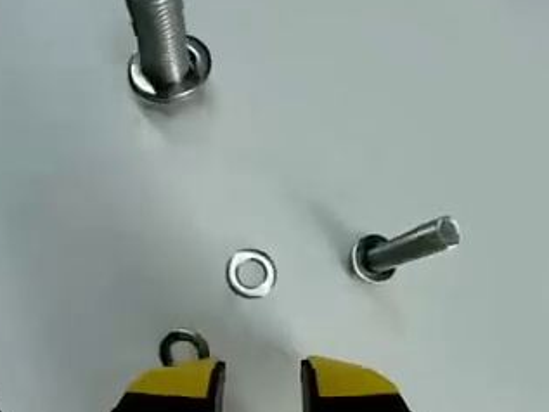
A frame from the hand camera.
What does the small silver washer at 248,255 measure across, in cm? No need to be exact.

2 centimeters

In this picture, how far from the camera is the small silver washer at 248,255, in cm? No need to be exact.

That's 14 centimeters.

